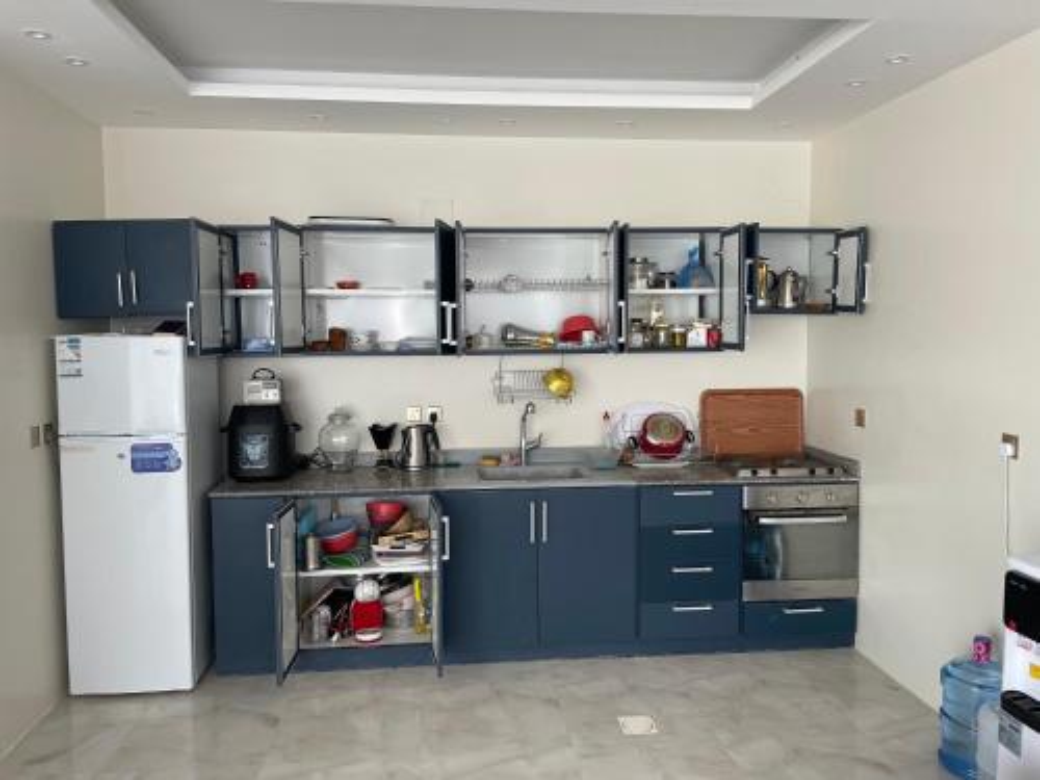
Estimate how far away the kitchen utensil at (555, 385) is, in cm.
434.0
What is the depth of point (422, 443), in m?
4.254
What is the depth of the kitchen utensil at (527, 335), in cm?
423.4
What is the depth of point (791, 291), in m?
4.102
